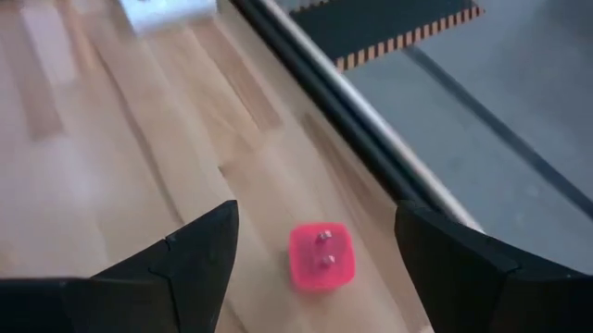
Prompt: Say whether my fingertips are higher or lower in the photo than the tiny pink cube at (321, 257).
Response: higher

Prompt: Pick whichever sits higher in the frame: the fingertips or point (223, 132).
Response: point (223, 132)

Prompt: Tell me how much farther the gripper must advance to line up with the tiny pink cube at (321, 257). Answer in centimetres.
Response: 3.7 centimetres

